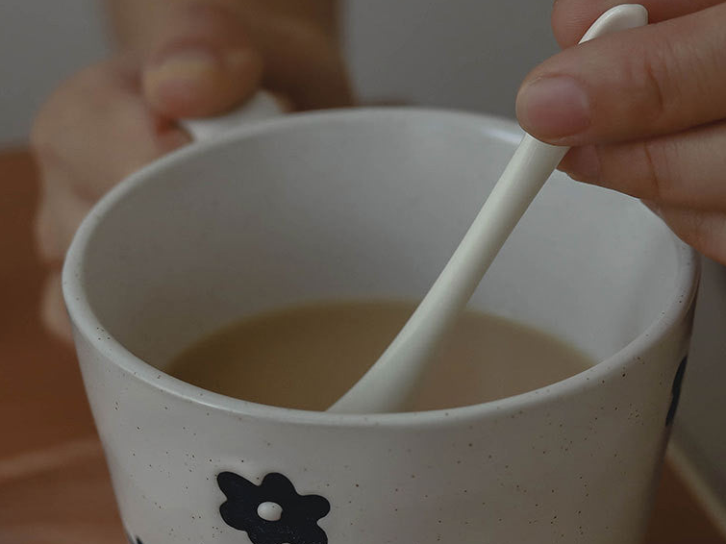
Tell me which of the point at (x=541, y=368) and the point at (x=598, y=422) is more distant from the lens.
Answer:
the point at (x=541, y=368)
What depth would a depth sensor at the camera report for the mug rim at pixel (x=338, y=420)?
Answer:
27.8 cm
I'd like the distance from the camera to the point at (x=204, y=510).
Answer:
29.8 cm
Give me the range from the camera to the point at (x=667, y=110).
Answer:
29.2 cm
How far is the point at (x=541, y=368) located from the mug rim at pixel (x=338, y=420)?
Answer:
10.1 cm
